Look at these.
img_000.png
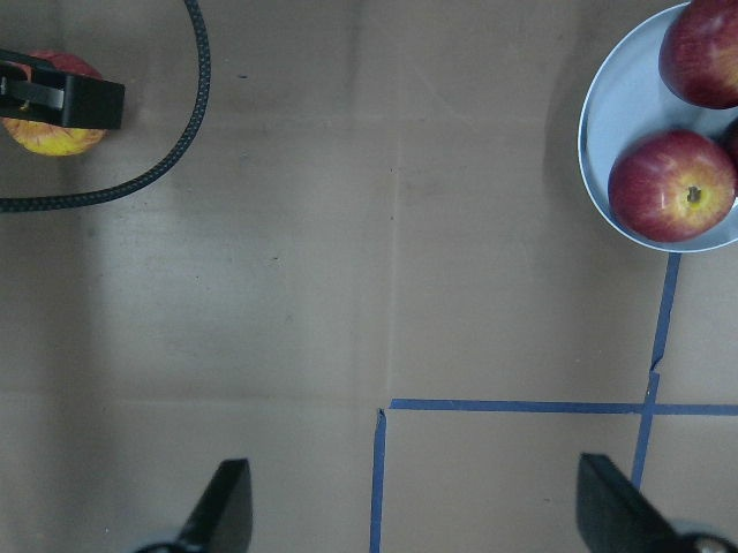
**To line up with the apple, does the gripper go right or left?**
right

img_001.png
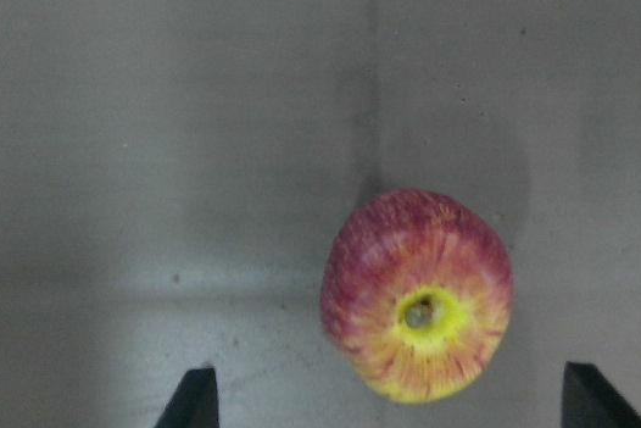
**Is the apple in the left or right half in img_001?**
right

